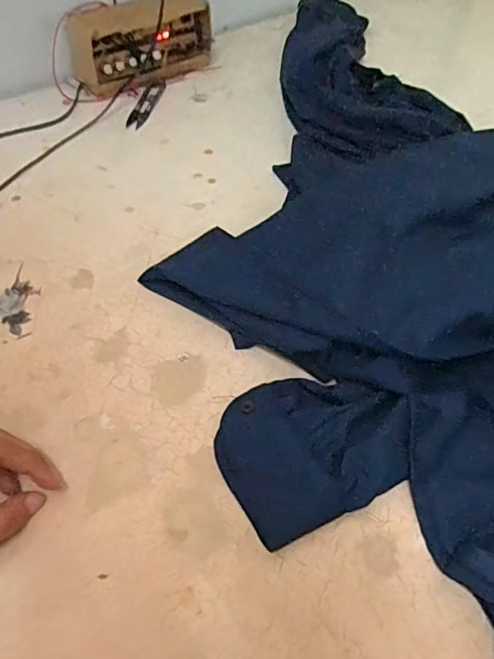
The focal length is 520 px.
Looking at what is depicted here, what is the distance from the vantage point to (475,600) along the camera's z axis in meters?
0.296

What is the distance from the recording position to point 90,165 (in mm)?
583

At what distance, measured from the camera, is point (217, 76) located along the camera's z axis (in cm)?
72.4

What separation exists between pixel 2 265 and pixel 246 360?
0.253 meters

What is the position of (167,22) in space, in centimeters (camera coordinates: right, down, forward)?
(-10.3, -39.5, 69.0)

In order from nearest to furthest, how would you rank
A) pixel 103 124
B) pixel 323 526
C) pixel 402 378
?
pixel 323 526
pixel 402 378
pixel 103 124

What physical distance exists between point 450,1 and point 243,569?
0.975 metres

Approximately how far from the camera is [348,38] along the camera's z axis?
75.6 centimetres

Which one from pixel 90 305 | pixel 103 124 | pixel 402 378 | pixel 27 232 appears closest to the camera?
pixel 402 378

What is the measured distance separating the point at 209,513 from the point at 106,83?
0.584m

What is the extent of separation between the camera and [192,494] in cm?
34.3

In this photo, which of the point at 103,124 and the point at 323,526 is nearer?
the point at 323,526

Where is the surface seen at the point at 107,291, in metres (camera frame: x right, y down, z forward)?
(-0.126, -0.034, 0.468)

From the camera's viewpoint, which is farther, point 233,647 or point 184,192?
point 184,192

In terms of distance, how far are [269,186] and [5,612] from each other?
1.492ft

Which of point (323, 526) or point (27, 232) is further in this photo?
point (27, 232)

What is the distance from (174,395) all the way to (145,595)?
0.145m

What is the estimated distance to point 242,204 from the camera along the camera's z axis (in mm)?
553

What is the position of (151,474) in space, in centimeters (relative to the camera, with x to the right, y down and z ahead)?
(-6.6, 10.1, 35.3)

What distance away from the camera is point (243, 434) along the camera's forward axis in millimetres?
367

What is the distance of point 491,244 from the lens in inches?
16.64

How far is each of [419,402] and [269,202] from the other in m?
0.283

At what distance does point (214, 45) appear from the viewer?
0.761 metres
